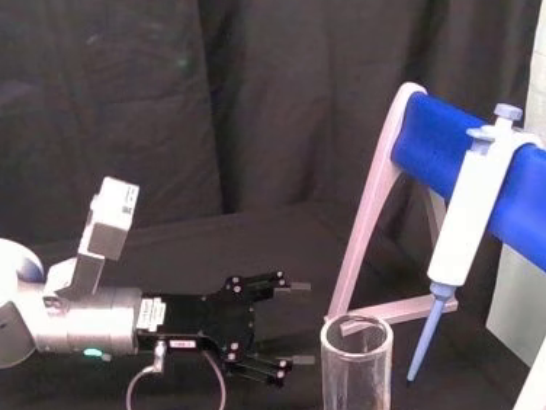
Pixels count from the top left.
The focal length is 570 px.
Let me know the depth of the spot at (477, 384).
It's 56.0 centimeters away.
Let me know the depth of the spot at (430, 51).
It's 87.9 centimeters away.
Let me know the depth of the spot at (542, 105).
It's 87.5 centimeters away.
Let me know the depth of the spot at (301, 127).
It's 90.3 centimeters away.
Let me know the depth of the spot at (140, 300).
It's 48.4 centimeters away.
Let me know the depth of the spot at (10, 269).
It's 47.1 centimeters away.
